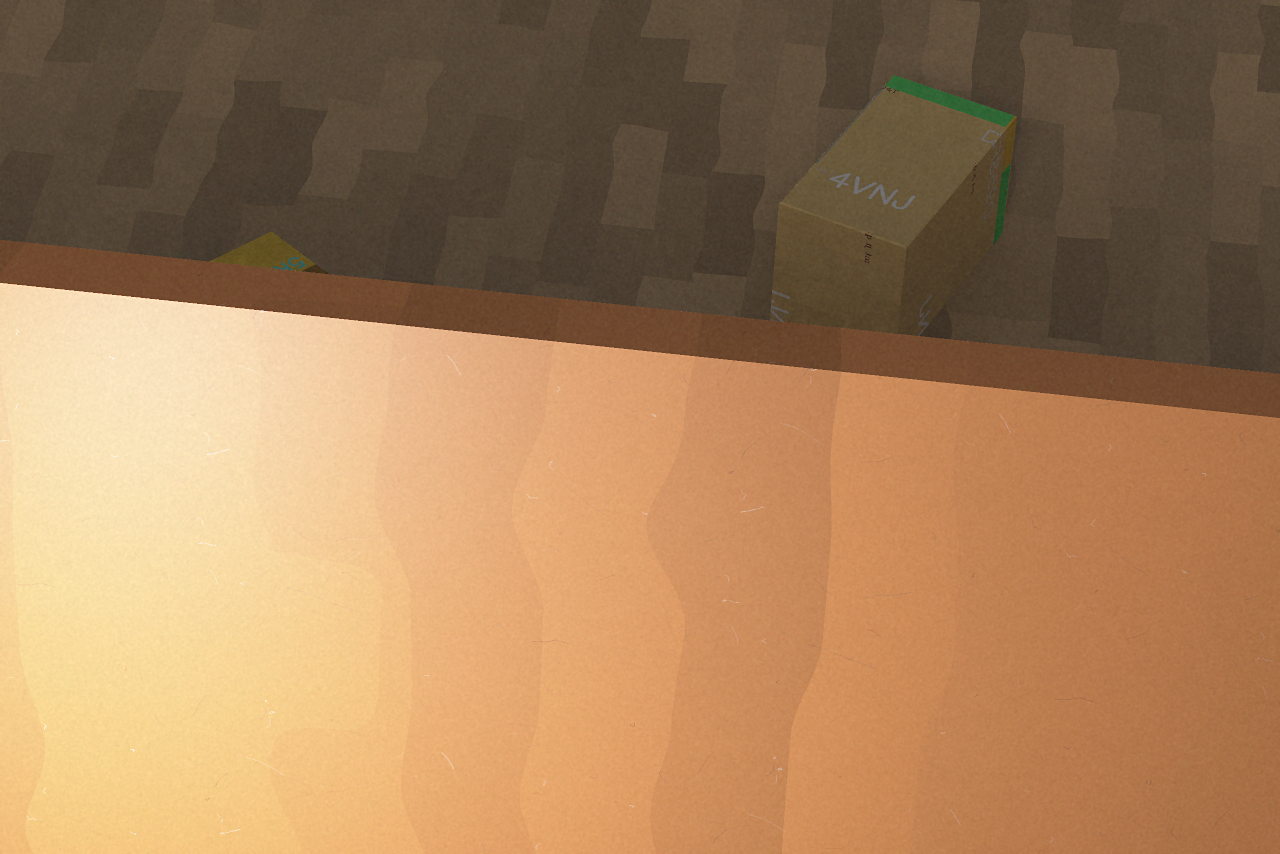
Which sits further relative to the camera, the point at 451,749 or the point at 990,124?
the point at 990,124

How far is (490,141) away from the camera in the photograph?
2139 mm

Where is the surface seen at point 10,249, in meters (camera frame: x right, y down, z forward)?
(-0.183, -0.052, 1.202)

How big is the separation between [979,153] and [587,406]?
0.858 m

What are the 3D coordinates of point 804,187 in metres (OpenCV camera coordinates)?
(0.079, -0.115, 1.995)

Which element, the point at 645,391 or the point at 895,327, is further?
the point at 895,327

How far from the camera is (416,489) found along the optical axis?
1.220m

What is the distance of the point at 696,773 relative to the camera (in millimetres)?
1281

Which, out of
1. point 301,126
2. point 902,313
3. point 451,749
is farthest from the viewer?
point 301,126

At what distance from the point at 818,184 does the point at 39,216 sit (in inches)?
15.55

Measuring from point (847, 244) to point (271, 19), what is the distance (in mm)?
402

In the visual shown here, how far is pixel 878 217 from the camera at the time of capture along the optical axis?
1.978 meters

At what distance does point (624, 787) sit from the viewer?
1.288m

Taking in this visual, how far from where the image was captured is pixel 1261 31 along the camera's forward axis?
2.246 m

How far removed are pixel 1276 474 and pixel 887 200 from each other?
0.822 meters

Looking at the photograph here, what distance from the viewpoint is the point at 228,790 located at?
131.0cm

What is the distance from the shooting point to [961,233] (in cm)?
203.2
